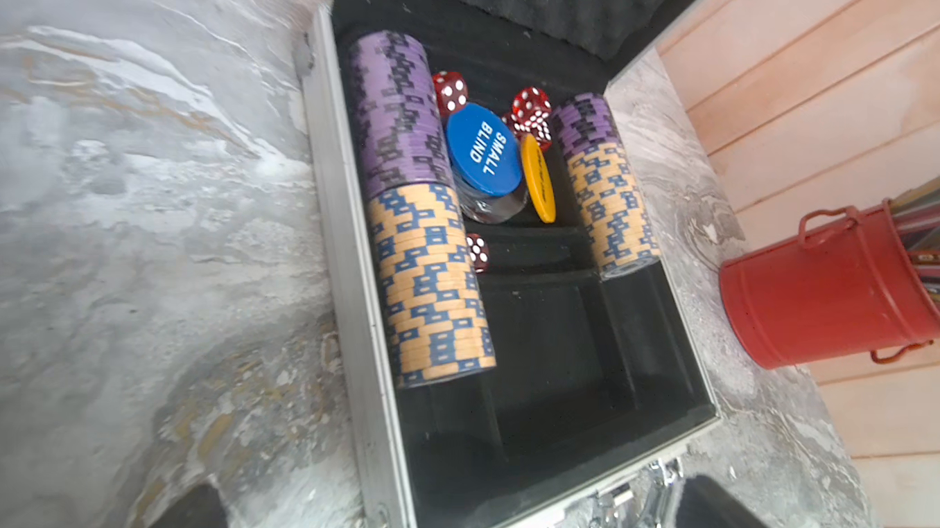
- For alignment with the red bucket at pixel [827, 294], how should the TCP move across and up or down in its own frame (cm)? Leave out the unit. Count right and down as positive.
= [+26.1, +9.1]
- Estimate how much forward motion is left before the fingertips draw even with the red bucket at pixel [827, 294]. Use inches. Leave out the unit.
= 8.2
